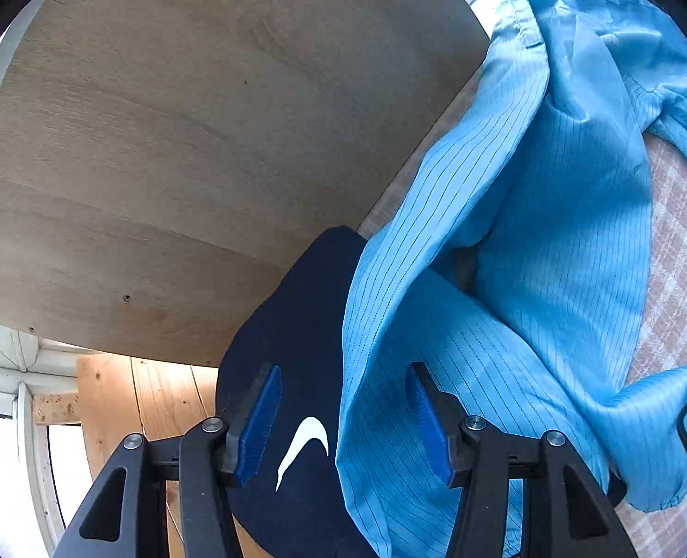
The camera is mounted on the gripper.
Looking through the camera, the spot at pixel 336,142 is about 27 centimeters away.
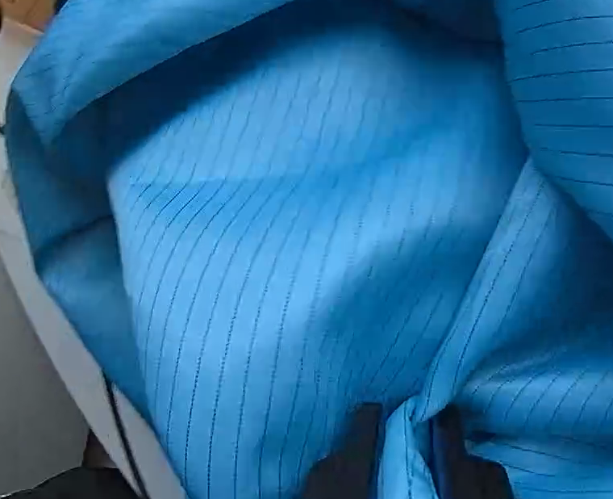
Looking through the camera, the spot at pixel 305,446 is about 10 centimeters away.
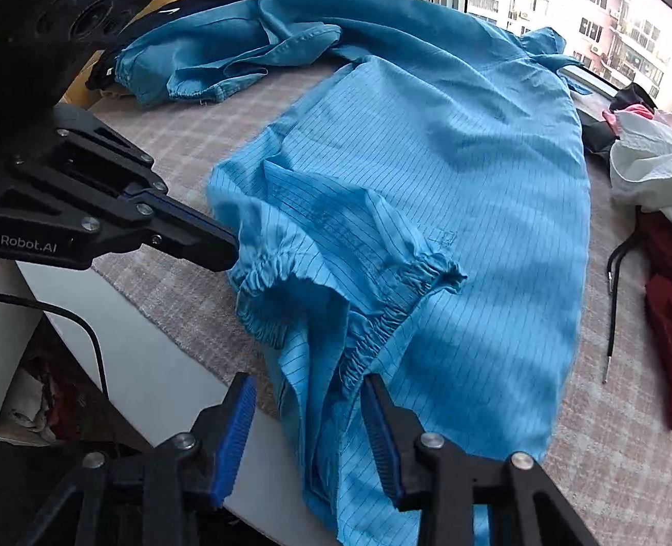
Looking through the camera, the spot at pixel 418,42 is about 33 centimeters away.
